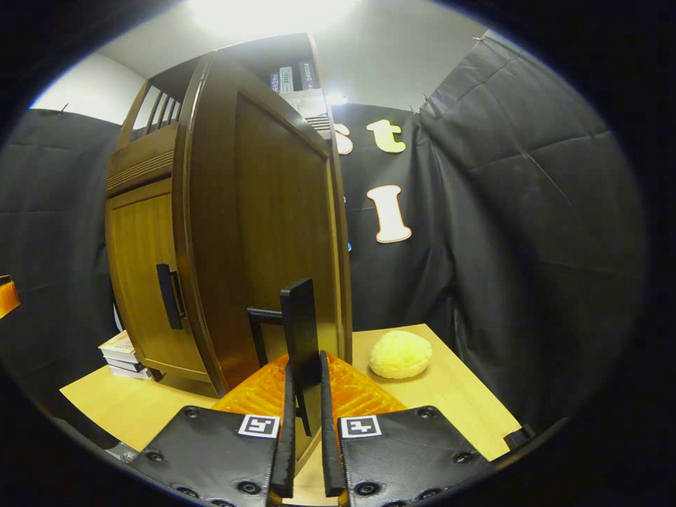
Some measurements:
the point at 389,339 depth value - 60.9 centimetres
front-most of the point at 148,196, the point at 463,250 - The point at 148,196
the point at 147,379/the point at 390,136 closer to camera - The point at 147,379
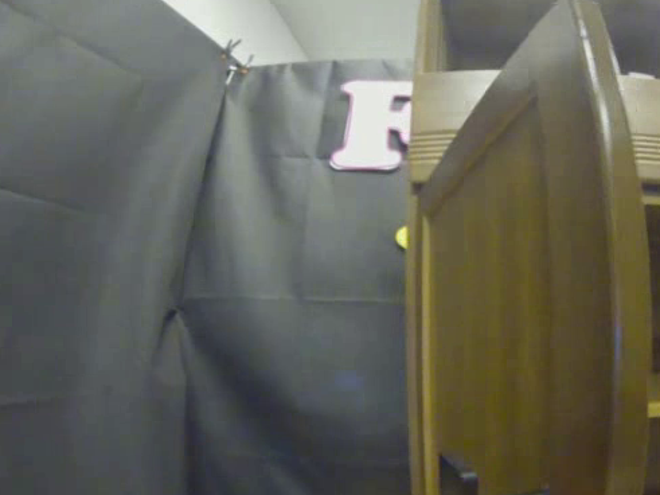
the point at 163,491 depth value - 28.2 centimetres
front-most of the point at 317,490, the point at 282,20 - The point at 317,490
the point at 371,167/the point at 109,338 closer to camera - The point at 109,338
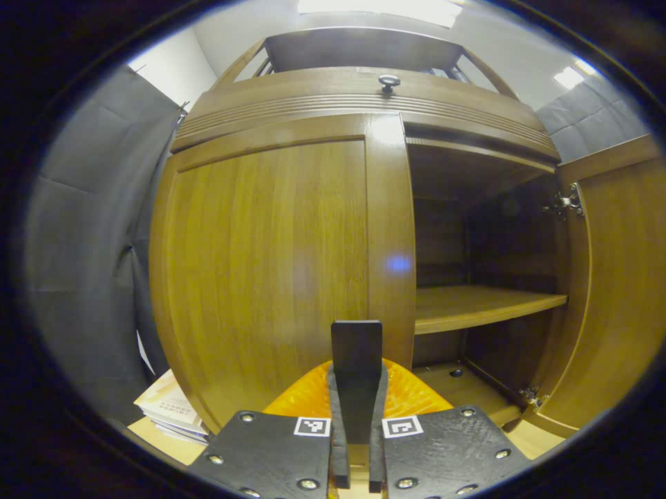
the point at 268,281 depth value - 7.3 centimetres
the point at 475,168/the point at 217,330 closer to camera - The point at 217,330
